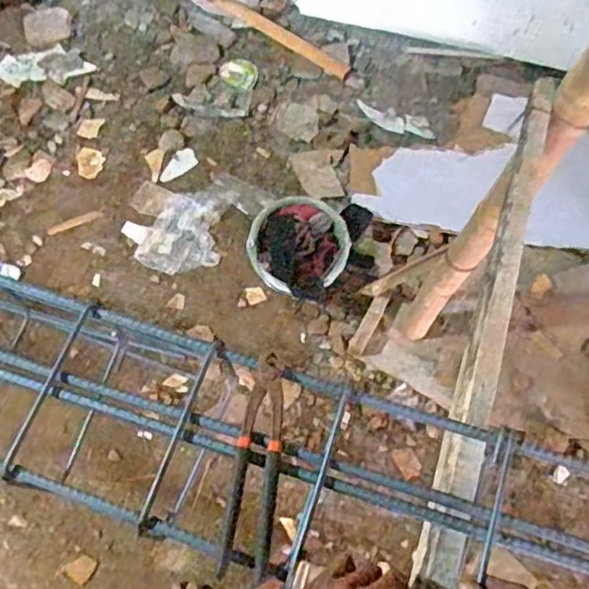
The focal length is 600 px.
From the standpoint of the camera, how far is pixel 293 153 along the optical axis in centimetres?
175.9

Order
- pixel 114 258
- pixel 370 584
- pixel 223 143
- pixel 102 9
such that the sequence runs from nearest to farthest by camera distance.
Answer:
pixel 370 584
pixel 114 258
pixel 223 143
pixel 102 9

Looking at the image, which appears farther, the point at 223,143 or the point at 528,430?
the point at 223,143

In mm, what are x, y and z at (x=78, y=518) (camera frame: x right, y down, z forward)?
(-458, 474, 1275)

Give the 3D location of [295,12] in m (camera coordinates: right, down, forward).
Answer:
(0.004, -0.902, 1.924)

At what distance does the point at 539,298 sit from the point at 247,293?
756 millimetres

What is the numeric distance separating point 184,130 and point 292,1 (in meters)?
0.578

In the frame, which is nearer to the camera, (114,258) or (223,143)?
(114,258)

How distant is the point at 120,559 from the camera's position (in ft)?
4.111

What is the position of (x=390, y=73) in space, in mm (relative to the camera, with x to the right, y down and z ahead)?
(301, -693, 1883)

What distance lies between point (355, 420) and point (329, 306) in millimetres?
296

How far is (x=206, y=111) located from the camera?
180.6 centimetres

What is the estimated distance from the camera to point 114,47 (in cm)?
190.1

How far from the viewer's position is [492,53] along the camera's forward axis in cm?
188.4

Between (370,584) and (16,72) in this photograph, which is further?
(16,72)

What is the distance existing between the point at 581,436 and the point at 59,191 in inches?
58.07

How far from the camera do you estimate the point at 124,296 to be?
1534 millimetres

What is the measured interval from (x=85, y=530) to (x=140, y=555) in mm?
129

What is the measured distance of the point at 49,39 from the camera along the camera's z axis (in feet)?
6.226

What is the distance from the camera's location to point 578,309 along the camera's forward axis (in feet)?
5.088

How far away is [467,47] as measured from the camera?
6.271 feet

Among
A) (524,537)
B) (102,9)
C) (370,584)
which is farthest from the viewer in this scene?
(102,9)

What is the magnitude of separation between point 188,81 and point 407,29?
73.7cm
